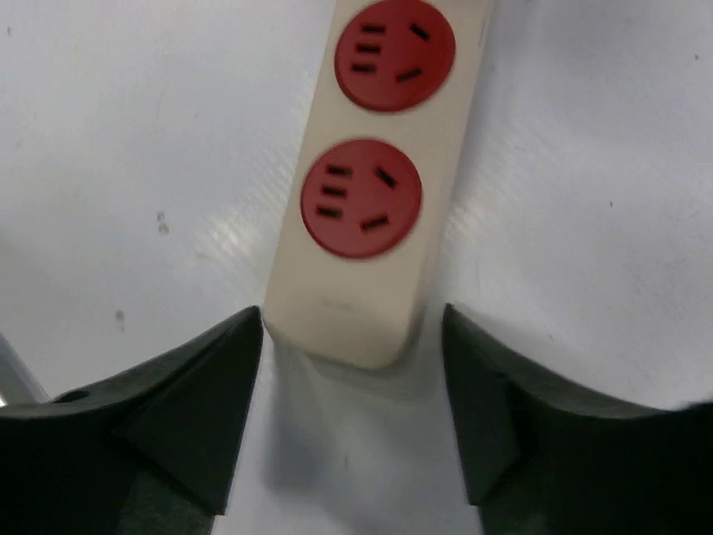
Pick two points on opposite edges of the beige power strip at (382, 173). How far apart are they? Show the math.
True size ≈ 4.8 cm
Edge pixels: (300, 154), (451, 189)
Size in the image = sqrt((451 - 300)^2 + (189 - 154)^2) = 155 px
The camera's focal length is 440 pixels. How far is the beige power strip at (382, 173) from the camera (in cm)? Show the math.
Depth = focal length * true size / size in the image = 440 * 4.8 / 155 = 13.6 cm
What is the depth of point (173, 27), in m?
0.181
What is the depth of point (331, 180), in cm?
13.1
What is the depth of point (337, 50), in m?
0.135
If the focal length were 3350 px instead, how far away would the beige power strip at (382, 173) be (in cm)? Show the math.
Depth = focal length * true size / size in the image = 3350 * 4.8 / 155 = 103.7 cm
